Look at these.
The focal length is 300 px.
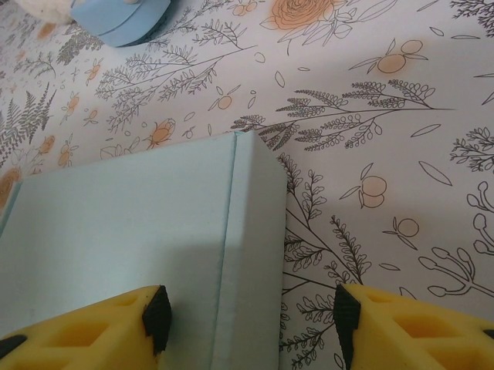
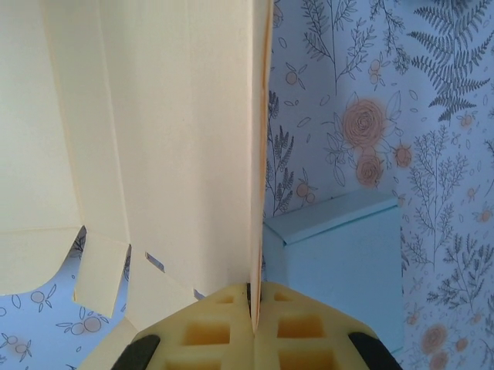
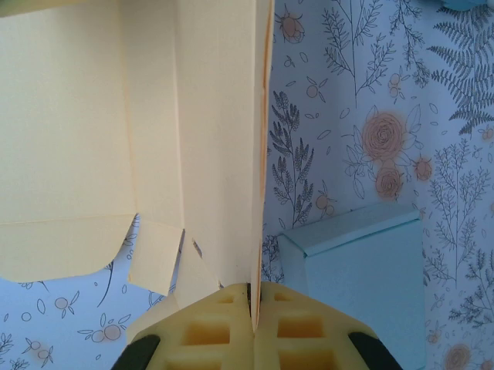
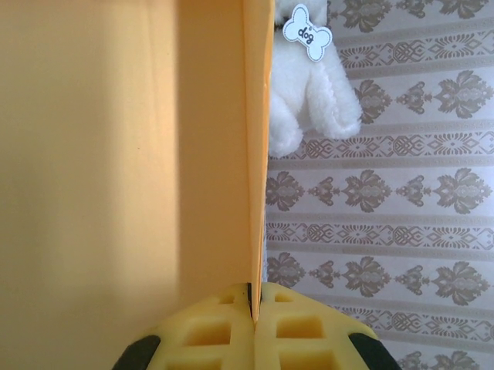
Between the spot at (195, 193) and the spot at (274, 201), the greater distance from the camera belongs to the spot at (274, 201).
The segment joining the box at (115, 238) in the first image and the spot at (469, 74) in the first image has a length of 6.0 inches.
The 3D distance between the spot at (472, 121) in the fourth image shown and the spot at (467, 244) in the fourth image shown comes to 7.1 inches.
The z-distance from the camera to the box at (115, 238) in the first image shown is 4.6 inches.
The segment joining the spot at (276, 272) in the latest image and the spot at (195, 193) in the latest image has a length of 18.5 inches.
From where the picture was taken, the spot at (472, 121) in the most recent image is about 17.1 inches away.
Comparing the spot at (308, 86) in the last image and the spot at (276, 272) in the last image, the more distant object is the spot at (276, 272) in the last image.
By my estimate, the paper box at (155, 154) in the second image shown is 5.2 inches from the camera.
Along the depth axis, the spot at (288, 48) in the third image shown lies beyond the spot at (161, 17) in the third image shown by 2.0 inches.
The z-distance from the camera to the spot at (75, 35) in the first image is 13.0 inches.
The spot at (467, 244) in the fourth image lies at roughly 17.6 inches from the camera.
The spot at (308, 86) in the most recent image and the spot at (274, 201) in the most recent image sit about 9.7 inches from each other.
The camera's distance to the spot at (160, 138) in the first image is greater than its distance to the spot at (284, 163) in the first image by 2.0 inches.
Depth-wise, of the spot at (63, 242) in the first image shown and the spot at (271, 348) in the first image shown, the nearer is the spot at (271, 348) in the first image shown.
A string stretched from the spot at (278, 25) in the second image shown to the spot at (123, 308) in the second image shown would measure 9.3 inches.
